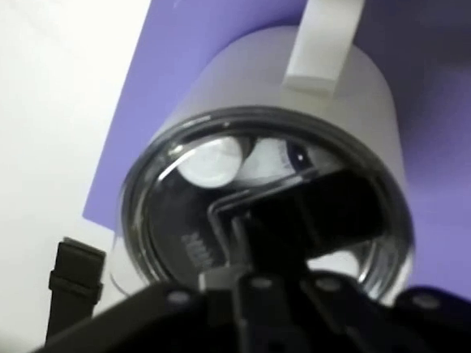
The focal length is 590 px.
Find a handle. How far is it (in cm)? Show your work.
Location: (324, 31)
Edges: (299, 26), (352, 42)
Size in the image = √((352 − 299)² + (42 − 26)²) = 55 px
True size ≈ 1.5 cm
Depth = focal length × true size ÷ size in the image = 590 × 1.5 ÷ 55 = 16.1 cm
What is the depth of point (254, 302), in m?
0.119
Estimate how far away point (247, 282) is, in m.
0.127
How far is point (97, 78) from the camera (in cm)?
27.7
